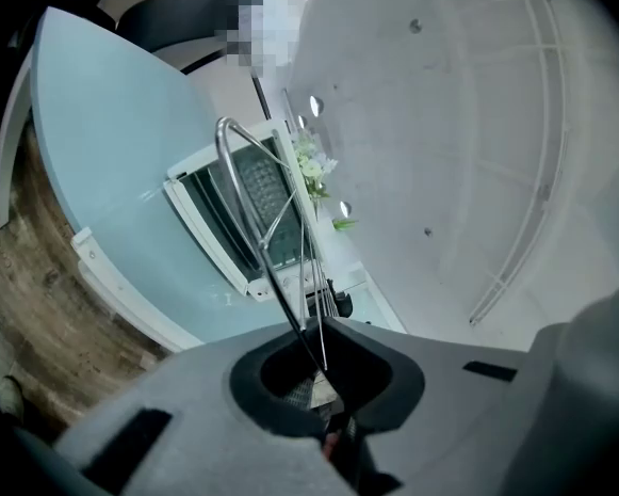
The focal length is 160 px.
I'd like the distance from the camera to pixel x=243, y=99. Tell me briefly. That's 58 cm.
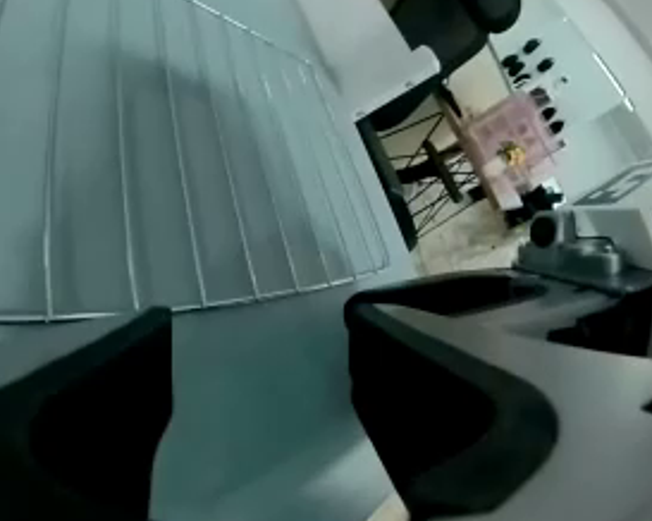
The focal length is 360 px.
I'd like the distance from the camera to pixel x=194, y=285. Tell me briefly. That's 15 cm.
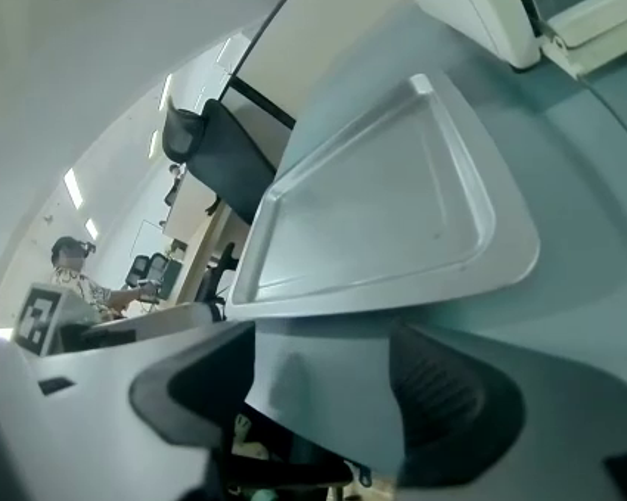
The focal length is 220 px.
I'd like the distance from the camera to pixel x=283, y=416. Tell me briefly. That's 16 cm.
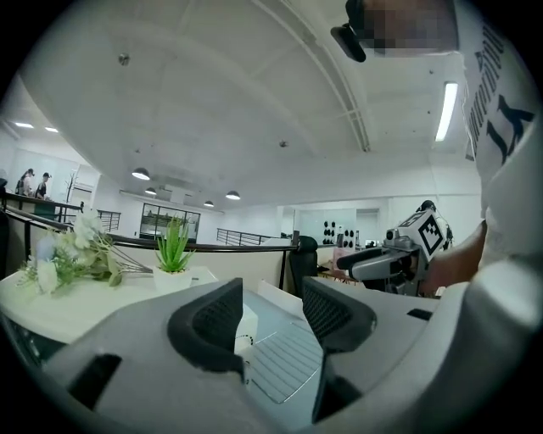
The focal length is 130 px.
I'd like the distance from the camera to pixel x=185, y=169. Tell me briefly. That's 420 cm.
